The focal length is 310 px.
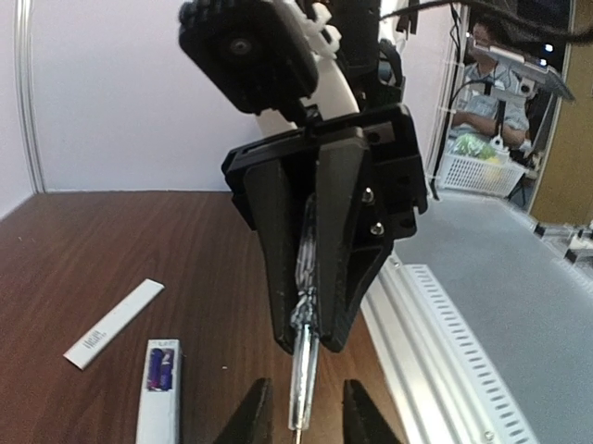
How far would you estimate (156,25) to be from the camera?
1.666 feet

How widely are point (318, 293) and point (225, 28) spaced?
0.312ft

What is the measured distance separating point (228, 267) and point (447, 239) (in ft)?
1.279

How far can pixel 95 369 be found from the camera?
238mm

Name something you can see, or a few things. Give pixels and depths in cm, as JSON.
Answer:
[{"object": "ribbed metal rail", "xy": [445, 333], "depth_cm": 32.9}, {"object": "remote control", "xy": [159, 400], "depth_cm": 20.7}, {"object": "screwdriver", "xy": [306, 365], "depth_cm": 9.8}, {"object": "purple-blue battery", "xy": [162, 370], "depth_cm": 23.2}]

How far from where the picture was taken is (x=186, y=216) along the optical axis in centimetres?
53.0

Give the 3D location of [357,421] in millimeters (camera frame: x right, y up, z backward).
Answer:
(13, -48, -68)

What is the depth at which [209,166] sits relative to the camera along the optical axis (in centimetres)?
66.8

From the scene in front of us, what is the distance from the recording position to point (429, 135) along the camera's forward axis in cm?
68.7

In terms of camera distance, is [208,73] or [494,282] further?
[494,282]

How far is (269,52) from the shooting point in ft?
0.317

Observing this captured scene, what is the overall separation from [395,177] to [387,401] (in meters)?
0.210

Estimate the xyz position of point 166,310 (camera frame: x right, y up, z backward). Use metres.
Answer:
(-0.158, -0.091, -0.326)

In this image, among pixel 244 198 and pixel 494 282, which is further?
pixel 494 282

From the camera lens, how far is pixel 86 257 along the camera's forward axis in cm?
38.8

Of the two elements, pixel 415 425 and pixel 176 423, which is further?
pixel 415 425

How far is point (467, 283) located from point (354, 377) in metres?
0.251

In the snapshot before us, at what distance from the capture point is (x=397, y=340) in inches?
12.61
